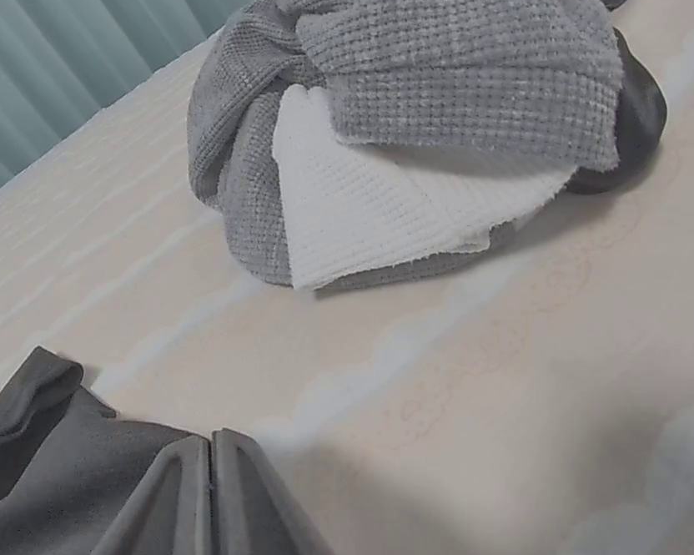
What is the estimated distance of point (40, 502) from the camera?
0.10m

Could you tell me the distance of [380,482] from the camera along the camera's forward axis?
10.7cm

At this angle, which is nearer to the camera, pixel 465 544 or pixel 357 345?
pixel 465 544

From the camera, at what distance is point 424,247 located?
12.9 cm

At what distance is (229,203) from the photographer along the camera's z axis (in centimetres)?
18.8

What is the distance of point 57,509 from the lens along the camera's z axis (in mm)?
104

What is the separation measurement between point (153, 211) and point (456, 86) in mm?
231

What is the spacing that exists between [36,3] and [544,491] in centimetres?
140.8

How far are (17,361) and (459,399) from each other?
0.23m

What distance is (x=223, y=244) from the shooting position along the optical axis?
207 millimetres

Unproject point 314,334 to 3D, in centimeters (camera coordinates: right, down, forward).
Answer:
(-1.1, 1.9, 14.8)

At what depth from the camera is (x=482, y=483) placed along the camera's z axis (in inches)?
3.91

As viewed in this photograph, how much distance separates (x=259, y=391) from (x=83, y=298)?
151mm

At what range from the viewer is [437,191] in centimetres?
12.6

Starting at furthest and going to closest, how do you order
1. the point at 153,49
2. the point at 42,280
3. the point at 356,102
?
1. the point at 153,49
2. the point at 42,280
3. the point at 356,102

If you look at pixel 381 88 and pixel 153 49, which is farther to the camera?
pixel 153 49

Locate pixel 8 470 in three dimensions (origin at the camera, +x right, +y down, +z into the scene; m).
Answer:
(-0.118, 0.078, 0.122)

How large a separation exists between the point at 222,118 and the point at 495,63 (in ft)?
0.48

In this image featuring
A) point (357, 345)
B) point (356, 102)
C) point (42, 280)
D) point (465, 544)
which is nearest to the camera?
point (465, 544)

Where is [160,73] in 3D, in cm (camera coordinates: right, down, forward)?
(-38.0, -43.6, 79.7)

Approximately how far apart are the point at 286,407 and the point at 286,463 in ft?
0.06

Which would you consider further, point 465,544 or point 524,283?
point 524,283

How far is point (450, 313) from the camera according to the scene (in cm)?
13.5
